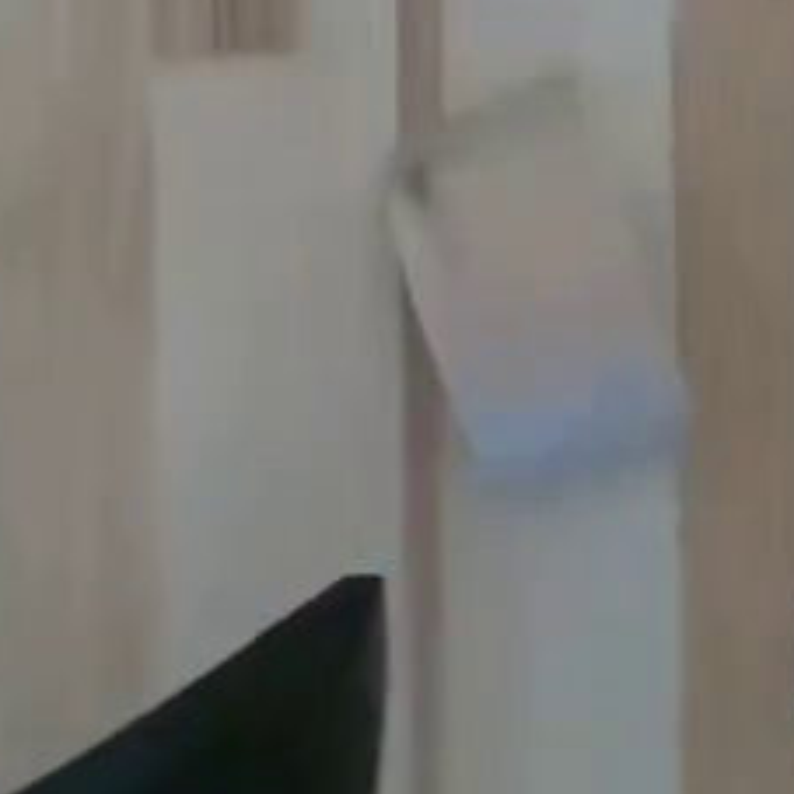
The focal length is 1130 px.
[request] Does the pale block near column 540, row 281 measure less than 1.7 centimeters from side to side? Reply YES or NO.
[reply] NO
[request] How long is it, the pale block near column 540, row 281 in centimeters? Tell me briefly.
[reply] Around 6.2 centimeters long.
